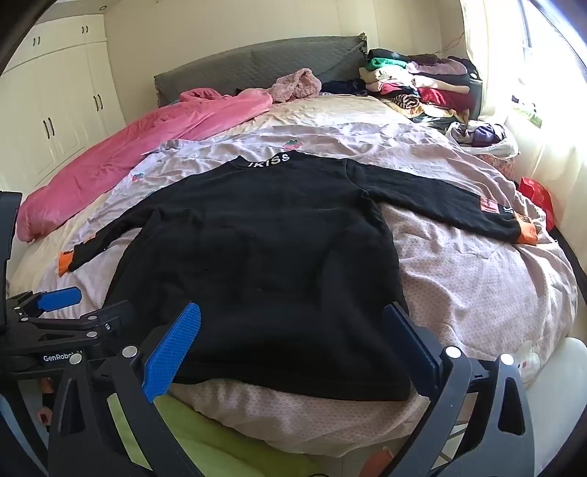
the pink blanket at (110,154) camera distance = 82 cm
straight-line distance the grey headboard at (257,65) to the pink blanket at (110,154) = 155 cm
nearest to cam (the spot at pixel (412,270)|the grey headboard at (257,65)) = The spot at pixel (412,270)
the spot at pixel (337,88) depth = 156 cm
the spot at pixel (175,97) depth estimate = 174 cm
